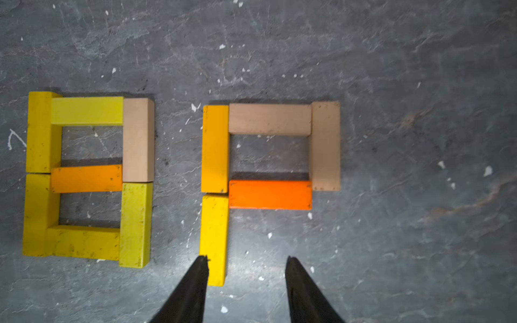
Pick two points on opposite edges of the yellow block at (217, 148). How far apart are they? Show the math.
True size ≈ 3.0 cm
Edges: (202, 148), (228, 149)
Size in the image = √((228 − 202)² + (149 − 148)²) = 26 px
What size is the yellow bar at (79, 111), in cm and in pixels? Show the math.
True size ≈ 8.7 cm
Edges: (51, 111), (122, 111)
Size in the image = 122 − 51 = 71 px
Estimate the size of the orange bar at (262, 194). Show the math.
True size ≈ 9.0 cm
Edges: (228, 194), (311, 195)
Size in the image = √((311 − 228)² + (195 − 194)²) = 83 px
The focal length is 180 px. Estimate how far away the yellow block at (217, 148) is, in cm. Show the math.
Depth = focal length × true size / size in the image = 180 × 3.0 / 26 = 20.8 cm
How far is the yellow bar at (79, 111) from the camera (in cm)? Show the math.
Depth = focal length × true size / size in the image = 180 × 8.7 / 71 = 22.1 cm
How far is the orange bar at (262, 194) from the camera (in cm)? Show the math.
Depth = focal length × true size / size in the image = 180 × 9.0 / 83 = 19.5 cm
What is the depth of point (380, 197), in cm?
20.5
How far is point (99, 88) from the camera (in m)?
0.224
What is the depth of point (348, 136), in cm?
20.7
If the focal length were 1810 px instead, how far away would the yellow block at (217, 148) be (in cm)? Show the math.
Depth = focal length × true size / size in the image = 1810 × 3.0 / 26 = 208.8 cm
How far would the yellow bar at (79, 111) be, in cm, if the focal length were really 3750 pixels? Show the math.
Depth = focal length × true size / size in the image = 3750 × 8.7 / 71 = 459.5 cm
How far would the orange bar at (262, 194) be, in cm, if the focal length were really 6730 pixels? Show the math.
Depth = focal length × true size / size in the image = 6730 × 9.0 / 83 = 729.8 cm
